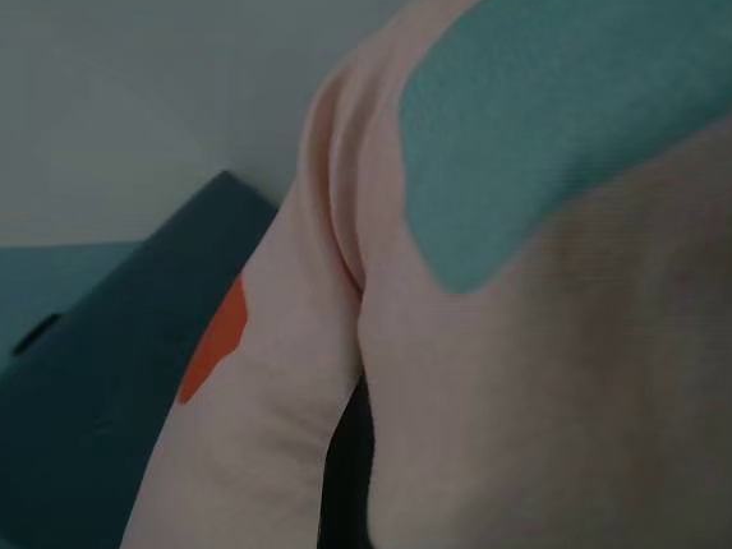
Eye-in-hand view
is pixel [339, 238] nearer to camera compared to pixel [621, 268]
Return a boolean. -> false
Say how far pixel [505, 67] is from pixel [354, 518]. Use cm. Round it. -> 6 centimeters
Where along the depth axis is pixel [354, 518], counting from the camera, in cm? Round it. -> 6 centimeters
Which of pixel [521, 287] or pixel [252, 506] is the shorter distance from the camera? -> pixel [521, 287]
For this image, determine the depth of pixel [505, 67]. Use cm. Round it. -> 6 centimeters
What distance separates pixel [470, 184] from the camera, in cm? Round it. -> 6 centimeters
